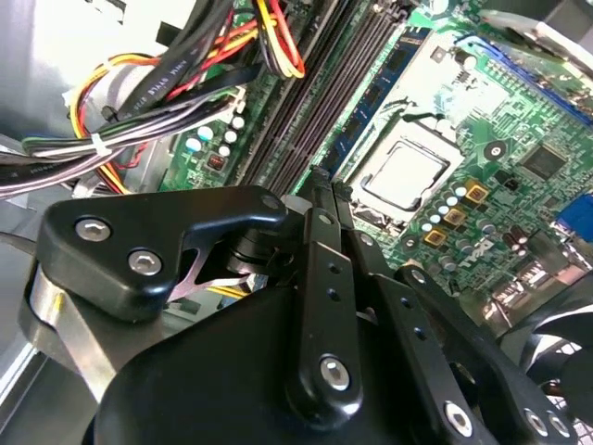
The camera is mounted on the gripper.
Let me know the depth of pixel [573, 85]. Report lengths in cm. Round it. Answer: 13 centimetres.
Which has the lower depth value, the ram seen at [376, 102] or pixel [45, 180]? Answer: Pixel [45, 180] is the nearer one.
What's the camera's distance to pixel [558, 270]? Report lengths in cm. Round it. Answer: Roughly 21 centimetres.
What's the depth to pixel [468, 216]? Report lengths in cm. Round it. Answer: 23 centimetres.
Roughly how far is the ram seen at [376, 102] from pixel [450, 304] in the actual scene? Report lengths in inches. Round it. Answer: Around 4 inches.
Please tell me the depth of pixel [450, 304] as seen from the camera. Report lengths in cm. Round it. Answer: Looks like 11 centimetres.
